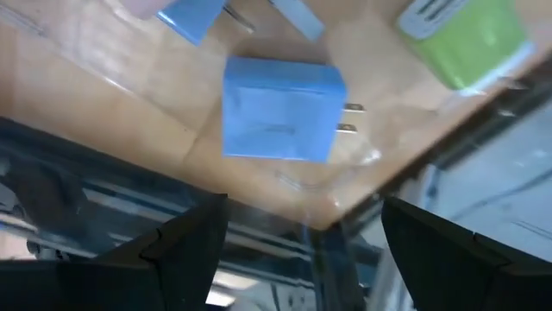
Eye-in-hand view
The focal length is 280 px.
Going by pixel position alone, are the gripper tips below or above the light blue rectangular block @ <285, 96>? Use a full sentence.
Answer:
The gripper tips appear below the light blue rectangular block @ <285, 96> in the photo.
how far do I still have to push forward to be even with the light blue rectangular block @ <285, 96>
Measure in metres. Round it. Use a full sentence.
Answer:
Along the gripper's pointing direction, the light blue rectangular block @ <285, 96> lies ahead of the fingertips by 0.03 metres.
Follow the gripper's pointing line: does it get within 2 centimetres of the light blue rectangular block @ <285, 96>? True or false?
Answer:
false
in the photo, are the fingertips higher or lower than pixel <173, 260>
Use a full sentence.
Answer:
In the photo, the fingertips appear higher than pixel <173, 260>.
